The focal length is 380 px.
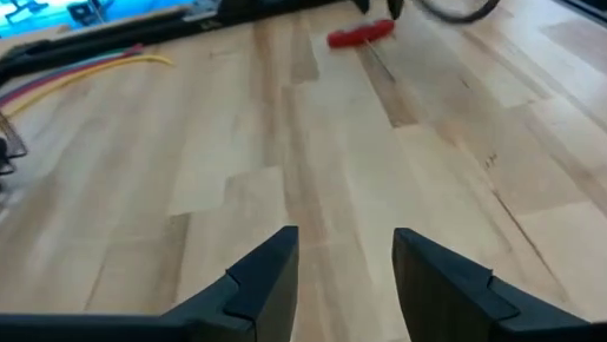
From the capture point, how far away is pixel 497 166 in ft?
0.811

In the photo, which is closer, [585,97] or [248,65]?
[585,97]

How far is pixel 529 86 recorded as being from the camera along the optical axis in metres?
0.305

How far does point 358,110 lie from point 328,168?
0.250 ft

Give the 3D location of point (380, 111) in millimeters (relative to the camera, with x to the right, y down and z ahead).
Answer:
(65, -50, 322)

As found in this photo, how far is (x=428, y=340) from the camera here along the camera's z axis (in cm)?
8.0

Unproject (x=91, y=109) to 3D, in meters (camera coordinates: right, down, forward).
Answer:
(-0.242, -0.071, 0.441)

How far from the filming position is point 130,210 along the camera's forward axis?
0.955ft

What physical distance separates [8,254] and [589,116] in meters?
0.431

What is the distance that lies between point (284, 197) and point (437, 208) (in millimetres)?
102

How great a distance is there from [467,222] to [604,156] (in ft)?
0.339

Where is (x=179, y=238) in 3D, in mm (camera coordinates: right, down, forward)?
(-83, 46, 258)

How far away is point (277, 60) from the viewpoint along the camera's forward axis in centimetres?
43.8

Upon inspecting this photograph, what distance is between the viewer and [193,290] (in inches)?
8.79

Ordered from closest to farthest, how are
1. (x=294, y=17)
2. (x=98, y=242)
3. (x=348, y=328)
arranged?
(x=348, y=328)
(x=98, y=242)
(x=294, y=17)

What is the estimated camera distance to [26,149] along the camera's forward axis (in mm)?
399

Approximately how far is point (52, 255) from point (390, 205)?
0.782ft

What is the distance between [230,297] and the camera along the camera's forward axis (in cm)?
6.6

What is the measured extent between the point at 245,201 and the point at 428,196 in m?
0.125

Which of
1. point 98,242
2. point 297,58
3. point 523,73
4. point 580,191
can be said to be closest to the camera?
point 580,191

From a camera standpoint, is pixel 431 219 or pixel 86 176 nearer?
pixel 431 219

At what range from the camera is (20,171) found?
368 millimetres

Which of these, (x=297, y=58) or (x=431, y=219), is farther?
(x=297, y=58)
